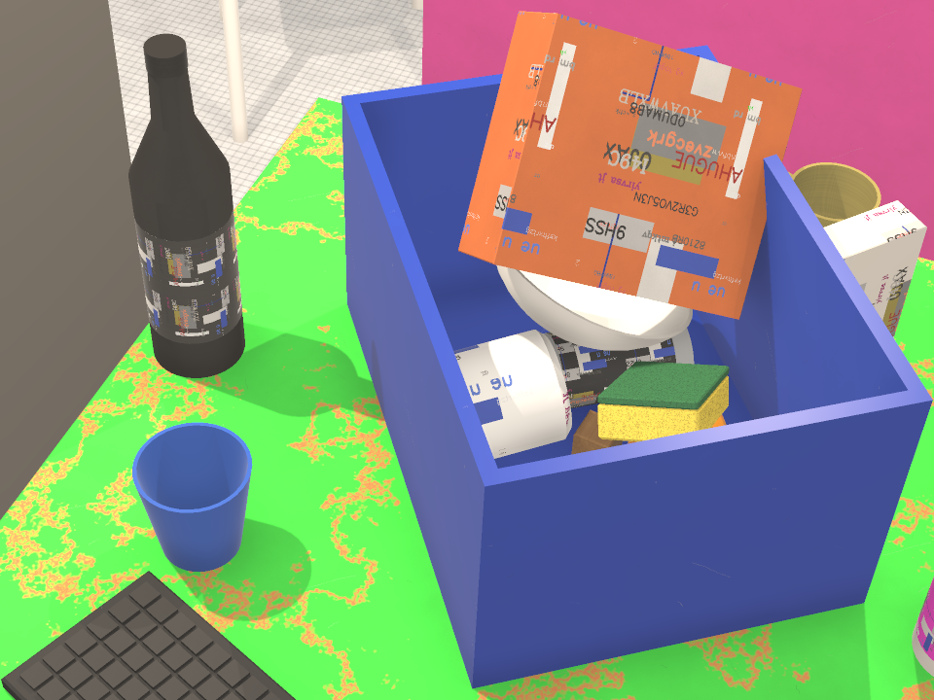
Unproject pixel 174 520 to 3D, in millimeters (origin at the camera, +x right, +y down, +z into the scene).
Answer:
(-205, 120, 1178)

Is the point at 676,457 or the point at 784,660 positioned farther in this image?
the point at 784,660

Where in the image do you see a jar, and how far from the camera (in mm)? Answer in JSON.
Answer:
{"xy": [517, 392], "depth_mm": 1221}

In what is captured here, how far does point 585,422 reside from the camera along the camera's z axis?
51.50 inches

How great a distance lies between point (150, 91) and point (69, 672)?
413 mm

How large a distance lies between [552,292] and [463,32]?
0.662 metres

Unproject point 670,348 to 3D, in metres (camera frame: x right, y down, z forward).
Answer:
(0.162, -0.001, 1.331)

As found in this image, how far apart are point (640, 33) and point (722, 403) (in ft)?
2.341

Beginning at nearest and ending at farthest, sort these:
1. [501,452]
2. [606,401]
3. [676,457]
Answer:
[676,457]
[606,401]
[501,452]

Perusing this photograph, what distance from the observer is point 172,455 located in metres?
1.234

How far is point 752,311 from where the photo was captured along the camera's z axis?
1.319m

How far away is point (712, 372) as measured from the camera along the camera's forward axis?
122.0 centimetres

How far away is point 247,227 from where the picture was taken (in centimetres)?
150.5

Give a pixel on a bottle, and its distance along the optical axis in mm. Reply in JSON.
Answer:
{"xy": [185, 226], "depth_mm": 1256}

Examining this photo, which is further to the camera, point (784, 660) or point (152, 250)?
point (152, 250)

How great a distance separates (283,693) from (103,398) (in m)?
0.330

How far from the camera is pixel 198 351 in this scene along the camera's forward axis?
1.352 meters

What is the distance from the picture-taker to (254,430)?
133.6 centimetres

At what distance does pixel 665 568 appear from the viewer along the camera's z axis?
1132 mm
